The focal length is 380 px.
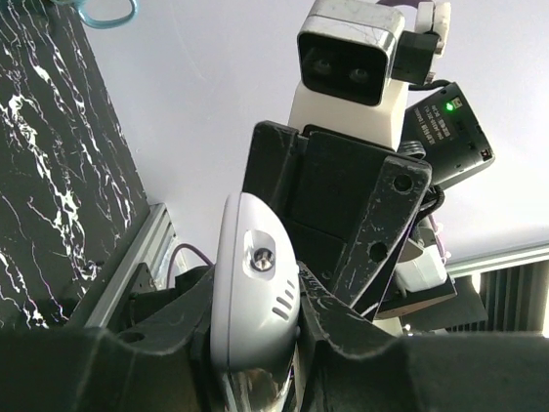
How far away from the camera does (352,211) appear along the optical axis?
19.1 cm

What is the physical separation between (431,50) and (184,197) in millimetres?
657

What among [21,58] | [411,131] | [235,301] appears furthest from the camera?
[21,58]

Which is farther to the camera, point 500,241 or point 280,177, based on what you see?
point 500,241

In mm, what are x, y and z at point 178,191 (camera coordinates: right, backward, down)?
(-193, -761, -28)

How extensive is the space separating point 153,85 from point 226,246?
2.194 ft

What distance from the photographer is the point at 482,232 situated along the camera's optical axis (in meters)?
0.84

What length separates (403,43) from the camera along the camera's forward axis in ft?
0.53

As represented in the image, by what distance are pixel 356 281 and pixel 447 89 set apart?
0.15m

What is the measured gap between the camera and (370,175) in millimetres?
185

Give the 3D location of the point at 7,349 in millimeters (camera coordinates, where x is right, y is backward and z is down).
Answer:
(-23, -32, 12)

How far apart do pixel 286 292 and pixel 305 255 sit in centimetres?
12.0

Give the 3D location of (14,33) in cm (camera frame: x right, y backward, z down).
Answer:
(-27.6, -39.8, -18.3)

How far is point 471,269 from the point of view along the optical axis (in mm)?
866

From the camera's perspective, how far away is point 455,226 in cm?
83.4

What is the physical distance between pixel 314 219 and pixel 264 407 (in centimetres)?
11.7

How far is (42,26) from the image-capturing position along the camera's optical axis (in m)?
0.46

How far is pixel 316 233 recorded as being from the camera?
0.20 meters

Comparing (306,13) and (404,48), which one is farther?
(306,13)

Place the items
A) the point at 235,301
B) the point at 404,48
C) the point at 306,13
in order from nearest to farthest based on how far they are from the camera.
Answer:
the point at 235,301, the point at 404,48, the point at 306,13

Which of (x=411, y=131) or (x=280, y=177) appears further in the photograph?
(x=411, y=131)

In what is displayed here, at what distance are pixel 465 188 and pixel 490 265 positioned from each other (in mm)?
202

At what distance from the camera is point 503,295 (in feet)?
10.62
